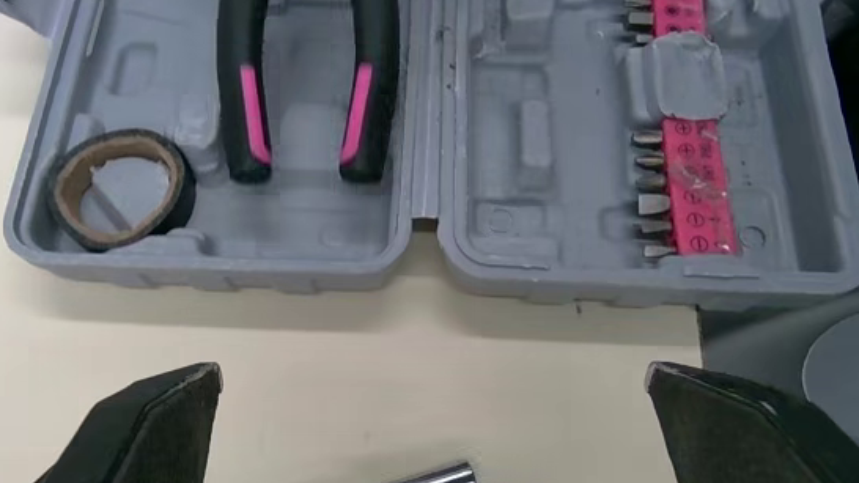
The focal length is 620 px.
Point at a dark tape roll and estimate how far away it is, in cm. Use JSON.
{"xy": [71, 175], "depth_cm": 19.0}
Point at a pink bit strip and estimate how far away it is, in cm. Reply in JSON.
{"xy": [365, 73], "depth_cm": 18.4}
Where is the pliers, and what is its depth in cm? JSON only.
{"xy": [235, 104], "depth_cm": 18.2}
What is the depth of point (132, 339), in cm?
19.1
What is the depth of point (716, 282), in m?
0.168
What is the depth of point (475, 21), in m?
0.205
